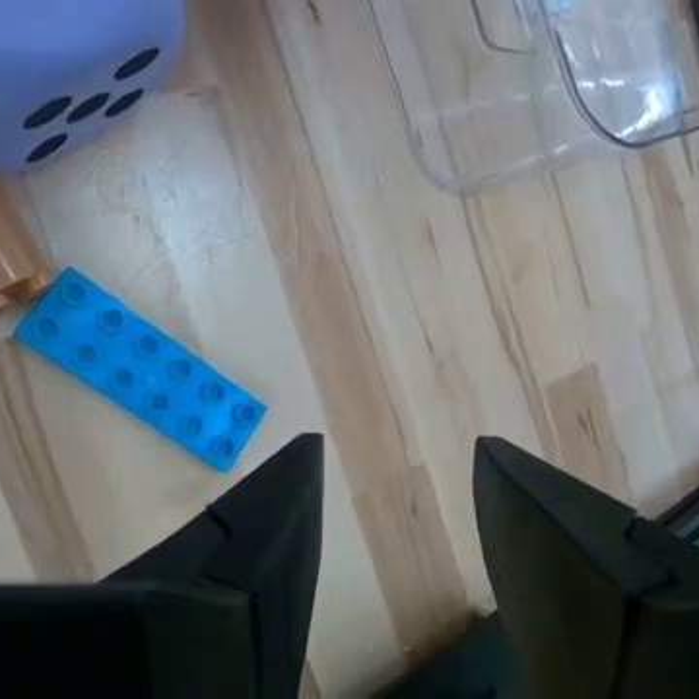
If the purple die @ (24, 70) slid straight away from the gripper, which way would it move across this image, right or left?
Answer: left
From the camera's view, does the purple die @ (24, 70) add to the count of things on the gripper's right side?
Answer: no
